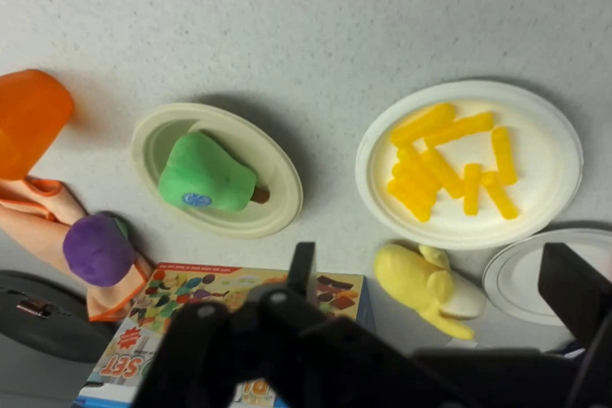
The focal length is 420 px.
To pick up the green toy fruit, how wide is it across, in cm?
Approx. 7.9 centimeters.
which of the green toy fruit and the pale yellow toy banana does the camera see from farther away
The pale yellow toy banana.
Judging from the image, how far is the pale yellow toy banana at column 406, row 275 from the green toy fruit at column 207, row 175, in cm?
Approx. 20.7 centimeters.
